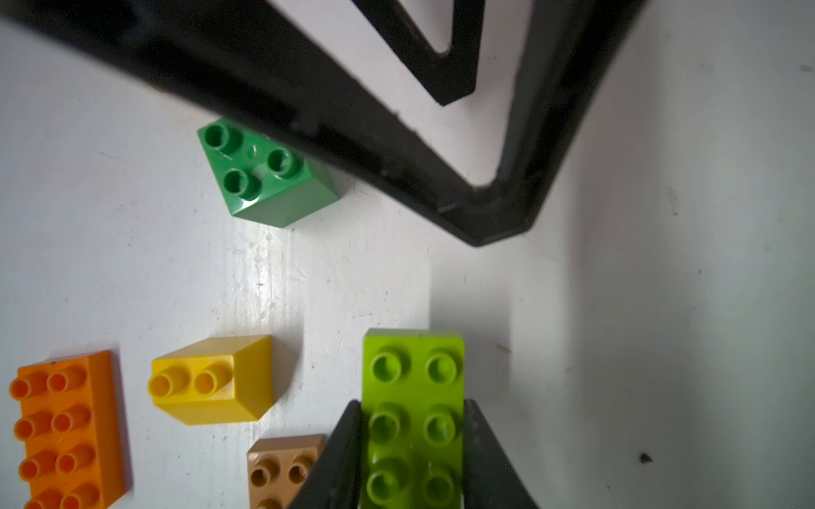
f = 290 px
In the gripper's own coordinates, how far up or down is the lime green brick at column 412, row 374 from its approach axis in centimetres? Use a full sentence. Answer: In the eye-in-hand camera, the up/down gap between the gripper's aim and the lime green brick at column 412, row 374 is 2.1 cm up.
